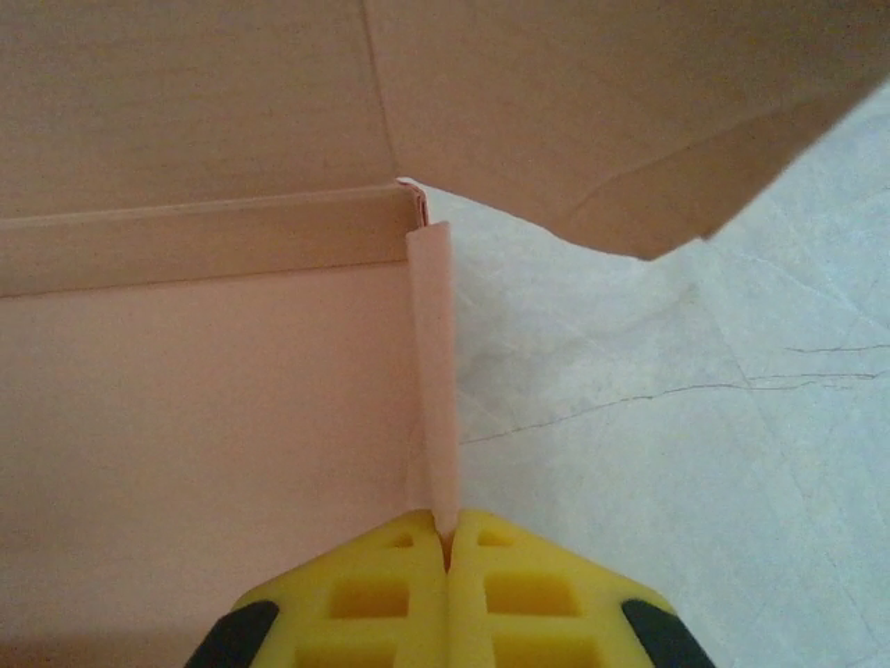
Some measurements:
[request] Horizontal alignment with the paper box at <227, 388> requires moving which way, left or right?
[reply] left
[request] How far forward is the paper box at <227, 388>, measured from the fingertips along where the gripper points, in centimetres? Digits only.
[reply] 3.7
